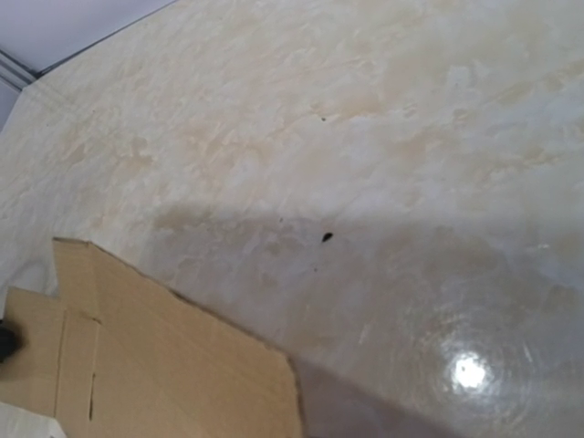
Q: What's nearer the camera in this picture, the point at (308, 379) or the point at (54, 178)?
A: The point at (308, 379).
Q: How much farther into the scene does the point at (401, 114) lie than the point at (432, 327)? Answer in centimetres. Roughly is fine.
A: Approximately 6 centimeters.
Q: Tell me the distance from the viewpoint to the point at (553, 39). Answer in centimetres. Roughly is fine.
A: Approximately 20 centimeters.
Q: How far away does the point at (327, 424) sit from the point where this was shot? Answer in centimetres. Roughly is fine.
A: Approximately 19 centimeters.
Q: So how far is the point at (215, 44) from the point at (308, 379)? Answer in centimetres. Roughly is fine.
A: Approximately 29 centimeters.
Q: Give me the depth of the point at (215, 44). Answer in centimetres. Roughly is fine.
A: Approximately 38 centimeters.
